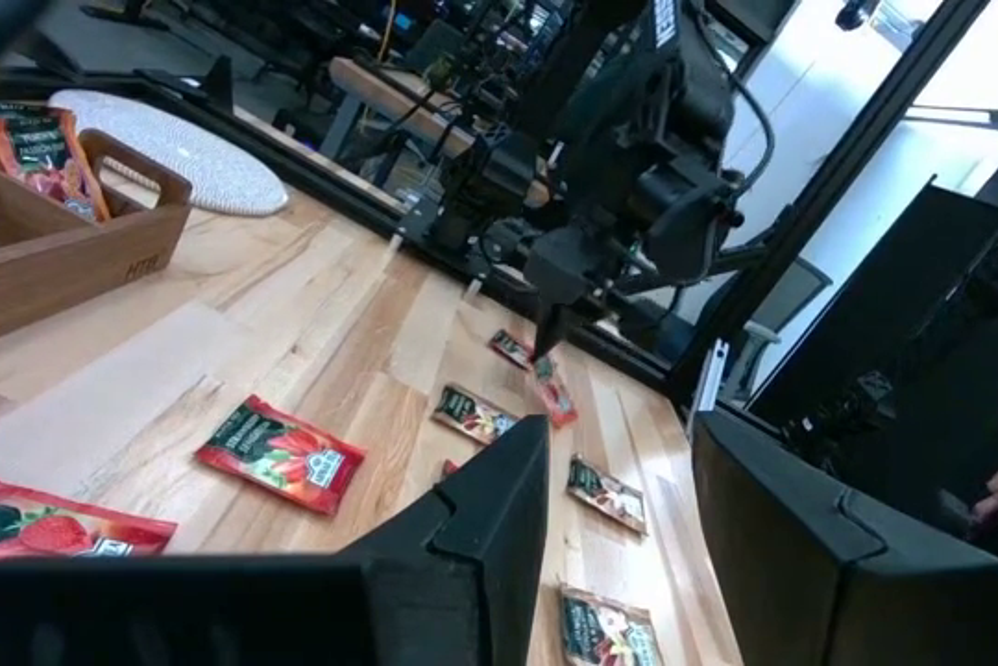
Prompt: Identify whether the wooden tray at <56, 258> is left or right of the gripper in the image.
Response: left

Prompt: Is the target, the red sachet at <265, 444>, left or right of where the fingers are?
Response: left

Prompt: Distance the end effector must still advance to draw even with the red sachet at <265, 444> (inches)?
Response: 7.5

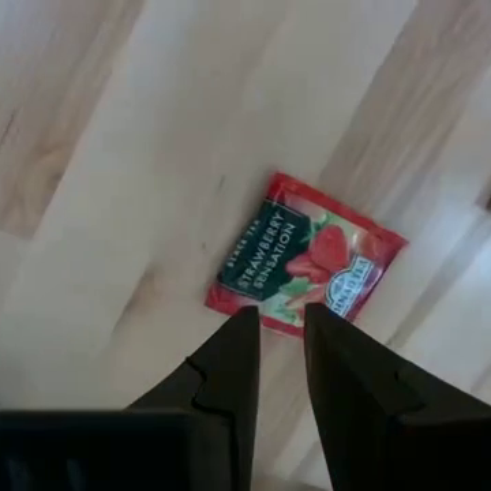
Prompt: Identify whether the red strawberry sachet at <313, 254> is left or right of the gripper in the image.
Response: right

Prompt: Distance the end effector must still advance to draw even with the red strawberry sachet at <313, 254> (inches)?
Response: 3.5

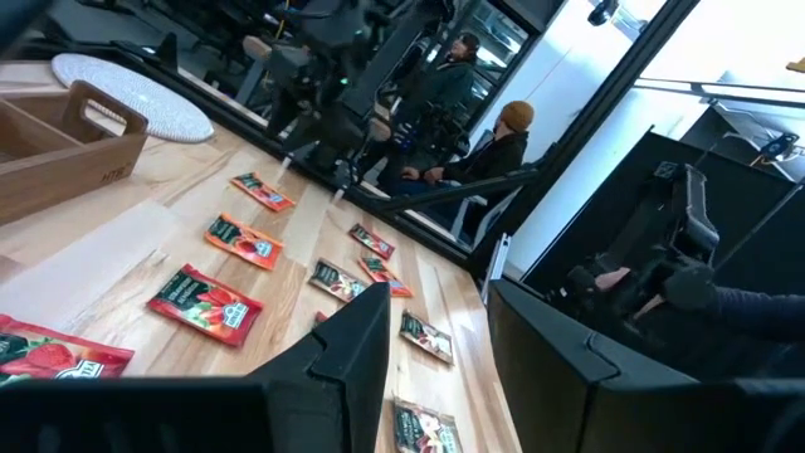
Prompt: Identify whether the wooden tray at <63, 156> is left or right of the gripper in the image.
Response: left

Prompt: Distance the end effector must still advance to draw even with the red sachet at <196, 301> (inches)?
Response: 7.4

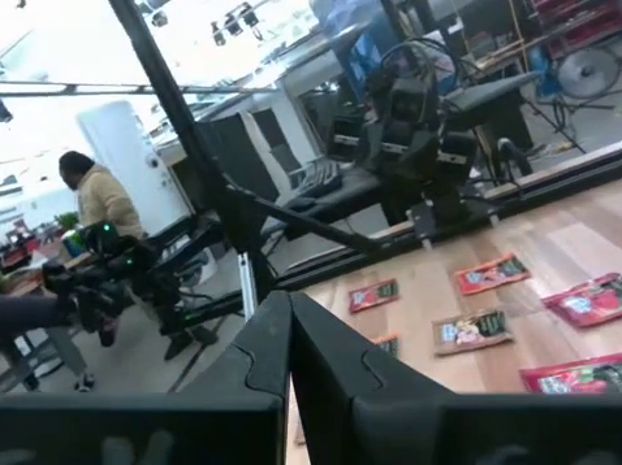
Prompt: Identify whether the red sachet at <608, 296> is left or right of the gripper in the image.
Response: right

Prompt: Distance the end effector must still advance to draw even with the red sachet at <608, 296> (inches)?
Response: 9.9

